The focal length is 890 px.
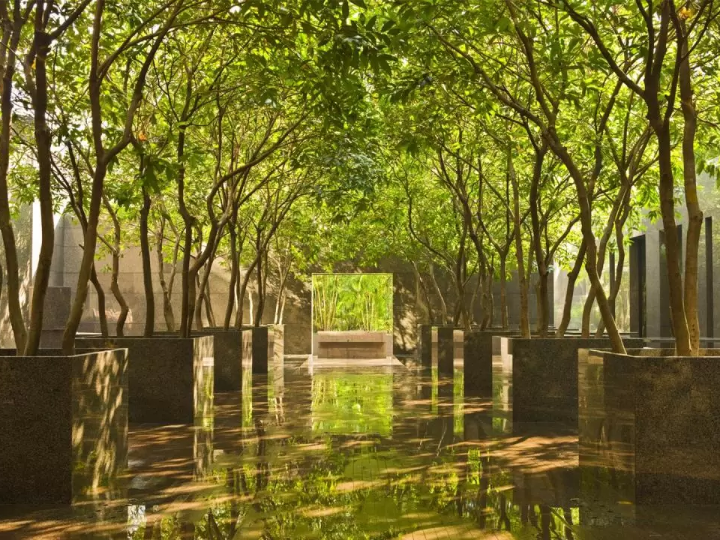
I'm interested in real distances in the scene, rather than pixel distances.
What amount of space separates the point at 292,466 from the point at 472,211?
12316mm

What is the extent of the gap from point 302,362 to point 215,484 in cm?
1837

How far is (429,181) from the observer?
1980 centimetres

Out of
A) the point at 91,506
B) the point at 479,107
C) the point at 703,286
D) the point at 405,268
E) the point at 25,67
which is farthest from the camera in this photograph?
the point at 405,268

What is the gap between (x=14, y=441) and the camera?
238 inches

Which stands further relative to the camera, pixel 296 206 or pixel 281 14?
pixel 296 206

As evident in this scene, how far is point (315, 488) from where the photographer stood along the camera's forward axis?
262 inches

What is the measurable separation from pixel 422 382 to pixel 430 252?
19.8ft

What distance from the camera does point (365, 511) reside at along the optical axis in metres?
5.91

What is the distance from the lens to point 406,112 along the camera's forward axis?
12221mm

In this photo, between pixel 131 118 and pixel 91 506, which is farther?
pixel 131 118

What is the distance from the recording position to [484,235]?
66.6 feet

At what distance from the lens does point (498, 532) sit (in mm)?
5457

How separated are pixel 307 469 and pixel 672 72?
518 centimetres

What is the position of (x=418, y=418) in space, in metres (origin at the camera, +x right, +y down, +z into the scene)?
(0.74, 1.87, 11.16)

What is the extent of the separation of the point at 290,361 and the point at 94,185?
1882cm

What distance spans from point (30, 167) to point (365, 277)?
880 inches

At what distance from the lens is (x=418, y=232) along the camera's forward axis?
20.5 meters

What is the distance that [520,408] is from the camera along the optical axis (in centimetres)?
1067

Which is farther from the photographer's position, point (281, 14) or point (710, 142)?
point (710, 142)

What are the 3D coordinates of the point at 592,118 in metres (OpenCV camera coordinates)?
(3.15, -2.05, 12.04)

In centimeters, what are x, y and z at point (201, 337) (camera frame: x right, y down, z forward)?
(-210, 90, 1169)

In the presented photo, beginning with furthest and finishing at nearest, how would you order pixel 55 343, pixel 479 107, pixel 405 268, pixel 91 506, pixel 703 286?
pixel 405 268 → pixel 55 343 → pixel 703 286 → pixel 479 107 → pixel 91 506
